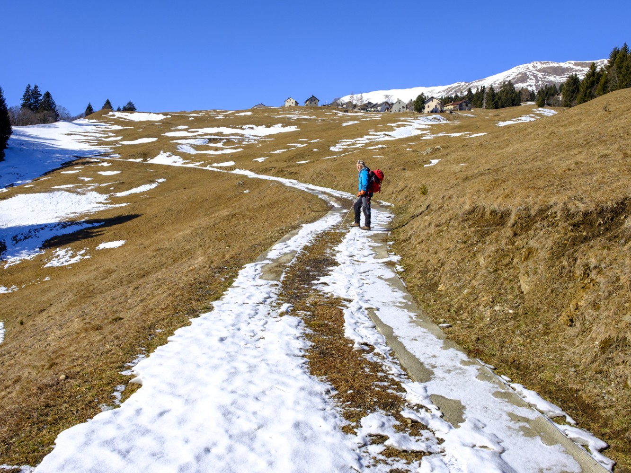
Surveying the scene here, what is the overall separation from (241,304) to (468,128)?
65417 mm

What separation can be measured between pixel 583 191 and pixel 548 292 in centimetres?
315

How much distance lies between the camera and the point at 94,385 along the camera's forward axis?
6328 millimetres

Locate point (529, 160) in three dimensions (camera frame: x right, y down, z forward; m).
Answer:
(8.26, -2.96, 16.34)

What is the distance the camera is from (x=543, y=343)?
691cm

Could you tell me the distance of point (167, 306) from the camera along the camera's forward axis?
9.90 m

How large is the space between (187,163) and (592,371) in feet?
213

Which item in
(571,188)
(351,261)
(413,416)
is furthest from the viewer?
(351,261)

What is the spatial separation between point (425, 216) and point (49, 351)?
12.2m

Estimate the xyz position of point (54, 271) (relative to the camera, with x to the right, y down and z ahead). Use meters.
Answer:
(-17.09, 2.27, 26.92)

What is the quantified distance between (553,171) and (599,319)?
6907mm

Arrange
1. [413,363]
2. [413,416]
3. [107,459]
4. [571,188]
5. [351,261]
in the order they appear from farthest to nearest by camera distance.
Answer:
1. [351,261]
2. [571,188]
3. [413,363]
4. [413,416]
5. [107,459]

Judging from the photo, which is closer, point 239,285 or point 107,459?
point 107,459

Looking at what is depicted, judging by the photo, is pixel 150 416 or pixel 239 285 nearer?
pixel 150 416

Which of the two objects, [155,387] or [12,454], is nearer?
[12,454]

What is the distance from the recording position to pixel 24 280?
26026 mm

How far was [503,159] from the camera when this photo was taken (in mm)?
19491

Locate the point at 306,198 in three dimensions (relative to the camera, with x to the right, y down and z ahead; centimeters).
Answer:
(-56, -245, 2710)

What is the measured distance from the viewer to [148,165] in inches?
2516

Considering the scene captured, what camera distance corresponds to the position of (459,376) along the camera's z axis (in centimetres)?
640

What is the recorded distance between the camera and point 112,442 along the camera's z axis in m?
4.73

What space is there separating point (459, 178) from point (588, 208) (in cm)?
965

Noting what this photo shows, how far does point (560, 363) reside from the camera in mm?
6354
